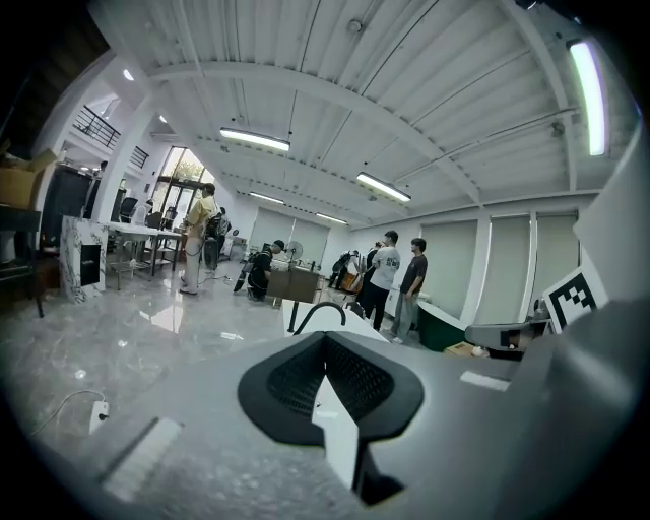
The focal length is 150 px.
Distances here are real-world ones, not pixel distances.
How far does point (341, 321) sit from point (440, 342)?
2.36 m

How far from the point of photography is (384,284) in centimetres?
220.6

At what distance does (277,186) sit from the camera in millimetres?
4477

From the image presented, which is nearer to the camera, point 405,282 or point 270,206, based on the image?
point 405,282

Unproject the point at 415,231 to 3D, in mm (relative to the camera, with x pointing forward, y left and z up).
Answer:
(3752, -2473, 719)

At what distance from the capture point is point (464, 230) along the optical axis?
8.273ft

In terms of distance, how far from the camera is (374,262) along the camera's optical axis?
2302mm

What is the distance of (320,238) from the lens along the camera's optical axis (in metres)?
5.48

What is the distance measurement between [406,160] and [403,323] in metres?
2.65

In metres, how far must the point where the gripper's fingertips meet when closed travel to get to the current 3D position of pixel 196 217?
2.56

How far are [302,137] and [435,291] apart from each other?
4018 mm

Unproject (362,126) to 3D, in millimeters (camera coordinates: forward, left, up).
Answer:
(1701, -522, 1810)

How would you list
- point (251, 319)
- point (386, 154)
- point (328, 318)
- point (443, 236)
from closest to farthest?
point (328, 318)
point (251, 319)
point (386, 154)
point (443, 236)

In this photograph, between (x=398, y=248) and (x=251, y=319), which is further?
(x=398, y=248)

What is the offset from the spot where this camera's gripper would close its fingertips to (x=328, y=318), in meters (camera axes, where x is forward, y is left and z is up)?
(1.131, -0.029, -0.459)

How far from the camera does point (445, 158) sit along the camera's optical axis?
5.346 ft

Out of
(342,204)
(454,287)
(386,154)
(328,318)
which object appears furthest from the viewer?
(342,204)

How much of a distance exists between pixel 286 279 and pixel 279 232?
10.222 ft

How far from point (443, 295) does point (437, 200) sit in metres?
2.11

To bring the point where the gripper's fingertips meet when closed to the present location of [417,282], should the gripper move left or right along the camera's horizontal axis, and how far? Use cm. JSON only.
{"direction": "right", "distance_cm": 142.8}

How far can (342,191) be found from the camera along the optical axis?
12.835 ft

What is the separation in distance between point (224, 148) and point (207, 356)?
3.24m

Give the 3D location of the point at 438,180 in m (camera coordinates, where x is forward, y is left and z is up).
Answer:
(2.265, -2.098, 1.426)

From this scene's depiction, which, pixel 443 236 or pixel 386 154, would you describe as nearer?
pixel 386 154

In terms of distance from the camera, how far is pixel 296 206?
16.524 ft

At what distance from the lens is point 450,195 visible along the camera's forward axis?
8.298 feet

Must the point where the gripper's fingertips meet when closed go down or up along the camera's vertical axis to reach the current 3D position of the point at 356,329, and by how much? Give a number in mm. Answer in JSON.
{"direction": "down", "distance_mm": 513}
